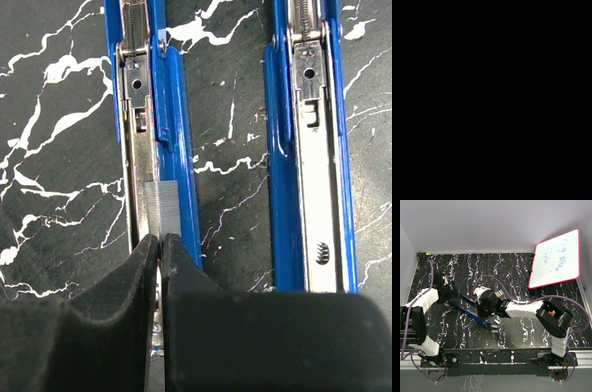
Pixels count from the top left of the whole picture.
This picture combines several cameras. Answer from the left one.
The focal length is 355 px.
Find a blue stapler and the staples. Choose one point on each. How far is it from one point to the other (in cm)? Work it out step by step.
Blue stapler: at (170, 122), depth ≈ 16.0 cm
Staples: at (161, 208), depth ≈ 15.2 cm
Gap across the image ≈ 3.9 cm
Depth gap = 16.0 - 15.2 = 0.8 cm
Distance = sqrt(gap across the image^2 + depth gap^2) = sqrt(3.9^2 + 0.8^2) = 4.0 cm
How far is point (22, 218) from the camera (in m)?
0.204
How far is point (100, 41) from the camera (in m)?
0.184
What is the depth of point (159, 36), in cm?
15.4
